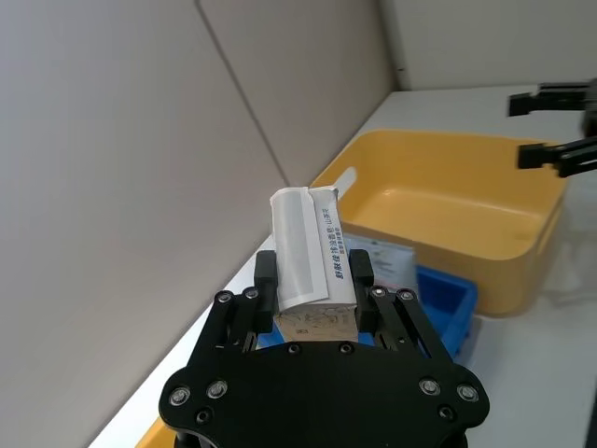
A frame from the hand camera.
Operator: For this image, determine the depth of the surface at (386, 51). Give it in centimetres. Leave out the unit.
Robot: 87.2
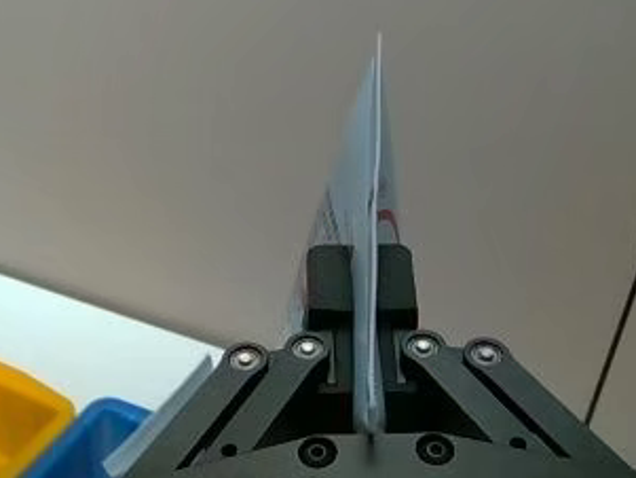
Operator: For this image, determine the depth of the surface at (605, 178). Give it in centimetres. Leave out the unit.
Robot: 46.3
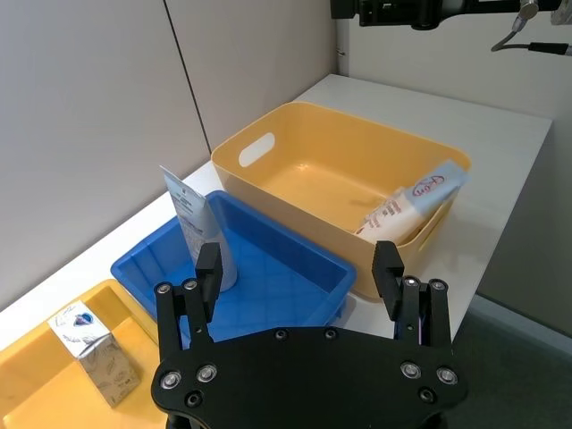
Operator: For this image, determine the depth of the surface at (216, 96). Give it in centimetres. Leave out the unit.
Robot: 61.4
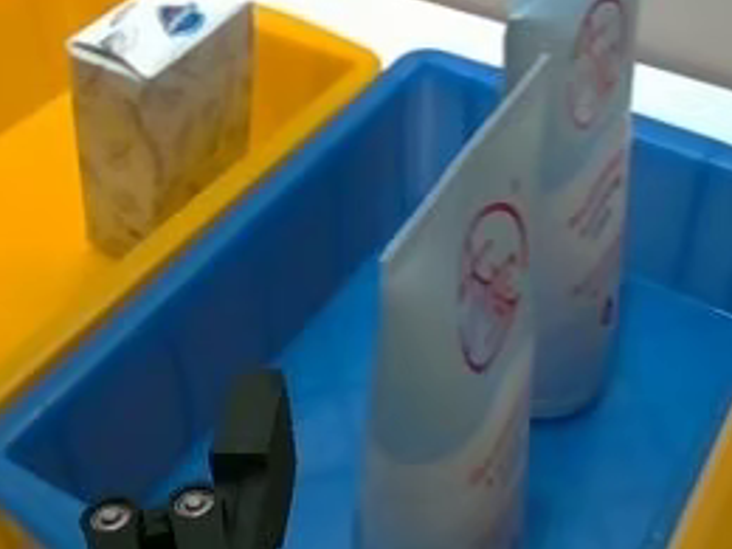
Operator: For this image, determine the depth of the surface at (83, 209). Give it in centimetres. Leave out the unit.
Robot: 44.2
